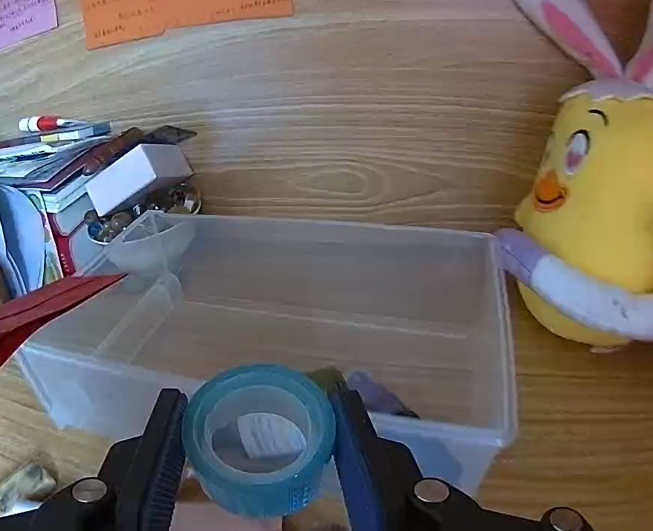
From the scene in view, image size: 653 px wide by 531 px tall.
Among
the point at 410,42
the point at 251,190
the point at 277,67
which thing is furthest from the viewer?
the point at 251,190

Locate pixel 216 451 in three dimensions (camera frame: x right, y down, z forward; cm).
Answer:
(-2.6, 4.5, 10.4)

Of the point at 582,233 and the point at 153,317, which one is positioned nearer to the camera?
the point at 582,233

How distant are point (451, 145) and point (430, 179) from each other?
3.7 centimetres

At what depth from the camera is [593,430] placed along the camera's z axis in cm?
23.2

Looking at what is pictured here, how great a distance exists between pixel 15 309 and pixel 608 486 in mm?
296

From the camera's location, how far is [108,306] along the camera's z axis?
291 millimetres

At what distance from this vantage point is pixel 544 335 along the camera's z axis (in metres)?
0.309

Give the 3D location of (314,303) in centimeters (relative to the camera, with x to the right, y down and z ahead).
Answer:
(-0.9, 2.9, 34.3)

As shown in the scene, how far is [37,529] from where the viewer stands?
0.182 feet

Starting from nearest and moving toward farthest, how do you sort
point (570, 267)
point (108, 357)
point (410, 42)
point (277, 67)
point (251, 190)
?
point (570, 267) < point (108, 357) < point (410, 42) < point (277, 67) < point (251, 190)

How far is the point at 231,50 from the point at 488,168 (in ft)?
0.795

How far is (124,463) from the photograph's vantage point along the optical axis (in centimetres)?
8.0

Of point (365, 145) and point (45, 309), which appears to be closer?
point (45, 309)

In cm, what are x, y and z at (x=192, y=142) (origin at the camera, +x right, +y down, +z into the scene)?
(-12.5, -11.9, 41.4)

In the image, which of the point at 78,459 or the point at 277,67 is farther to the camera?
the point at 277,67

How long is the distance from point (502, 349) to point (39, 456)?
0.894ft

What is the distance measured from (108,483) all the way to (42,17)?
48.1 cm

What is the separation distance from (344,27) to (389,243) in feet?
0.601

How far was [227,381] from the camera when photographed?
0.114 m

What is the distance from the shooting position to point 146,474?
0.076 metres

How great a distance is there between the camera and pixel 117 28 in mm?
361

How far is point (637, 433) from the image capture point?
0.734 feet
